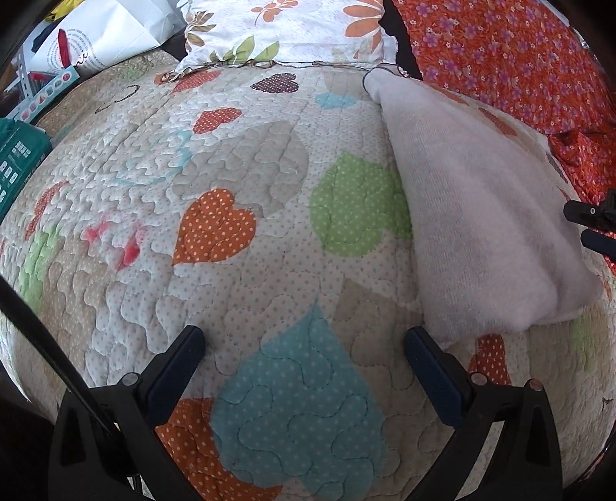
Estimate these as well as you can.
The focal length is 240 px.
pixel 407,155 camera range (millimeters):
131
pixel 174,350 camera range (millimeters):
81
pixel 441,366 camera range (millimeters):
72
pixel 327,349 camera range (millimeters):
105
pixel 432,237 camera range (millimeters):
109
pixel 424,314 camera range (millimeters):
110
pixel 118,174 distance to camera (millimeters):
178
